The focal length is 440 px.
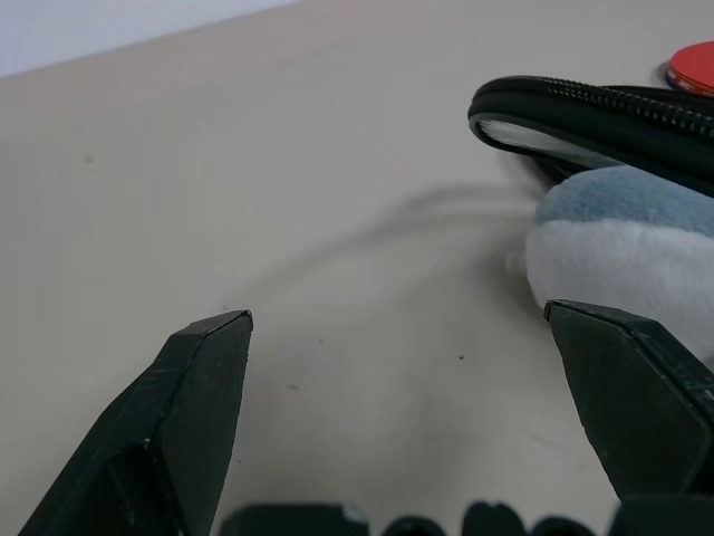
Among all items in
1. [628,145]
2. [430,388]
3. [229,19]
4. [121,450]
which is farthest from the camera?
[229,19]

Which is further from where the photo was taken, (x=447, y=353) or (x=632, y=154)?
(x=447, y=353)

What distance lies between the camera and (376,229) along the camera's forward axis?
0.711 feet

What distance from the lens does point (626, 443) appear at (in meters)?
0.074

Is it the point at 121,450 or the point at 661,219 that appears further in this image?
the point at 661,219

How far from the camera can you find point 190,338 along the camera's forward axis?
7.8cm

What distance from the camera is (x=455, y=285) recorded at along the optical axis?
0.186 metres

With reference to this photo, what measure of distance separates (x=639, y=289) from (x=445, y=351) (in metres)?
0.064

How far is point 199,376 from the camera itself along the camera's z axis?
0.240ft

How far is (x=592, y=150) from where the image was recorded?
10.8 centimetres

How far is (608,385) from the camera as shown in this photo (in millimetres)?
80

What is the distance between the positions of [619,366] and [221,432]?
0.238 ft

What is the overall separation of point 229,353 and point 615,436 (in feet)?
0.244

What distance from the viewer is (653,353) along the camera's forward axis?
70 millimetres

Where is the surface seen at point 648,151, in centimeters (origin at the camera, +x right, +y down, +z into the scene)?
(6.4, -2.6, 9.6)

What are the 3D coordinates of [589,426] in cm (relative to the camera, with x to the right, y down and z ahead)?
(4.6, 3.1, 8.6)

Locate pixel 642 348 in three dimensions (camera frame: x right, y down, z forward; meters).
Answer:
(0.047, 0.013, 0.072)

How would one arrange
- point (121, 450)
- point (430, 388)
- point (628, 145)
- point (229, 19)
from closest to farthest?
point (121, 450) < point (628, 145) < point (430, 388) < point (229, 19)

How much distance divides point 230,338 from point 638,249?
117mm

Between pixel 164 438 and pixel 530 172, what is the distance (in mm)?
233

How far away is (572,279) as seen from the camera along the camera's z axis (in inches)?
5.63
